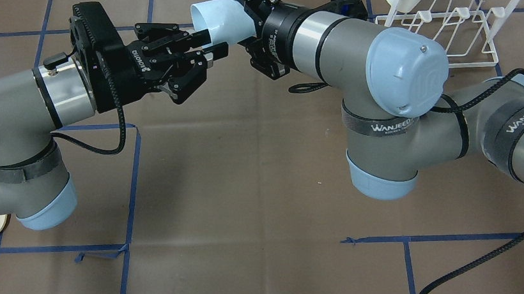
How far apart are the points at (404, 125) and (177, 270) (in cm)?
50.0
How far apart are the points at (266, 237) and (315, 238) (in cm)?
8.6
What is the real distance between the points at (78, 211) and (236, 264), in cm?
31.1
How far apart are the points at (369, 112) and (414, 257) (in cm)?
43.5
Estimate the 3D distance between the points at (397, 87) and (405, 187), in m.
0.151
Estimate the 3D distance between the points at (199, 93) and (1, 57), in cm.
45.7
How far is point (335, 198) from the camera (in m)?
0.809
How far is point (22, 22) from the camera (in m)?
1.028
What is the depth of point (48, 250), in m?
0.801
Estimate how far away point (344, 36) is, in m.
0.440
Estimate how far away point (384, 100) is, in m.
0.410
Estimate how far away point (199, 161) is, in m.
0.860
